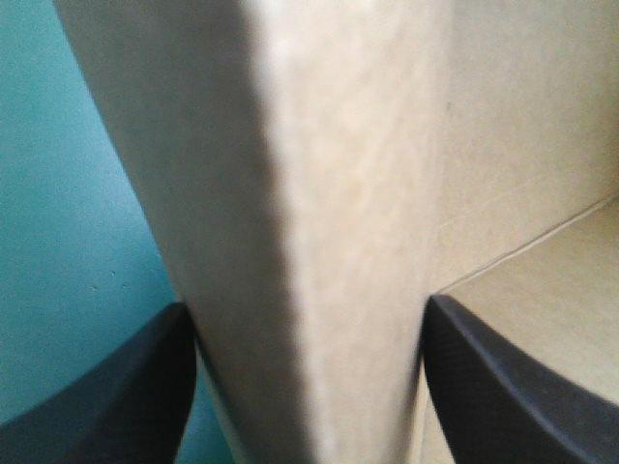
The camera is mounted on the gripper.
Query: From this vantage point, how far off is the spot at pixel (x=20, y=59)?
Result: Around 0.325 metres
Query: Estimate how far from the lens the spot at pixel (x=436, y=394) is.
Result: Around 0.111 metres
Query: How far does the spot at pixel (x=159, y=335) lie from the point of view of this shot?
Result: Around 0.096 metres
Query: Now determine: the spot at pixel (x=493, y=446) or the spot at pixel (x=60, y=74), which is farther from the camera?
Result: The spot at pixel (x=60, y=74)
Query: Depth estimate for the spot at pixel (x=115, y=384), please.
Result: Around 0.080 metres
